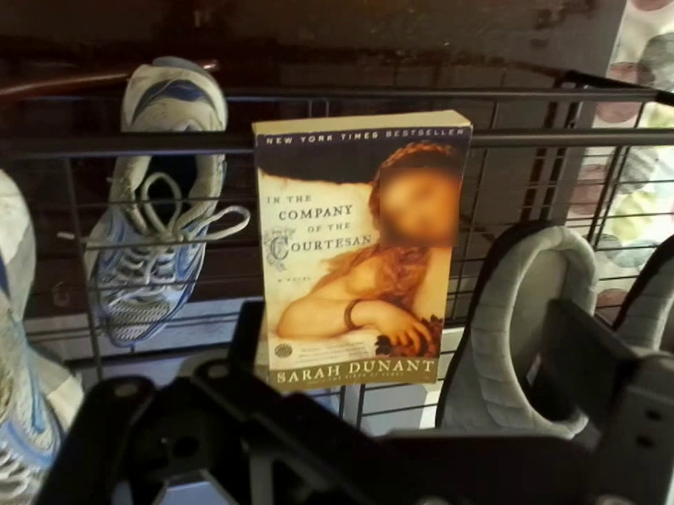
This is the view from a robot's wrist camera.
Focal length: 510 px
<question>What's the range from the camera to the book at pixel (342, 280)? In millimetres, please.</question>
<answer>around 354 millimetres</answer>
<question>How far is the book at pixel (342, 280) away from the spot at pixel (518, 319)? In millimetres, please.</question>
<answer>around 164 millimetres</answer>
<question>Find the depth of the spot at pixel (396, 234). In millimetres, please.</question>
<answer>around 347 millimetres</answer>
